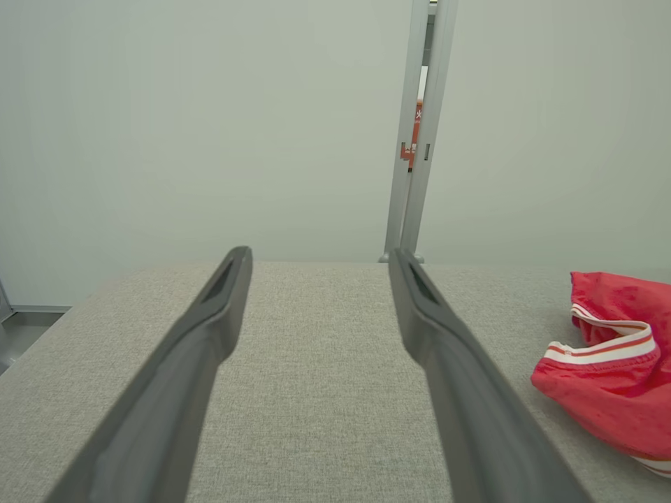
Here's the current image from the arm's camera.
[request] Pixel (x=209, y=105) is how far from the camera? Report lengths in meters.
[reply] Close to 0.651 m.
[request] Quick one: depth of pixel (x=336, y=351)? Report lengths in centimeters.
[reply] I'd say 32.4 cm.
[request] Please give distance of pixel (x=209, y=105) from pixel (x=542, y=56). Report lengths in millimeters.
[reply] 659 mm or so.
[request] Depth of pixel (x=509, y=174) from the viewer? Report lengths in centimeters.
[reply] That's 77.0 cm.
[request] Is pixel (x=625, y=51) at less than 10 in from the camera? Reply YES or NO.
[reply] NO.
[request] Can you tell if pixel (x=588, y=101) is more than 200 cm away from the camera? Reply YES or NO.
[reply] NO.
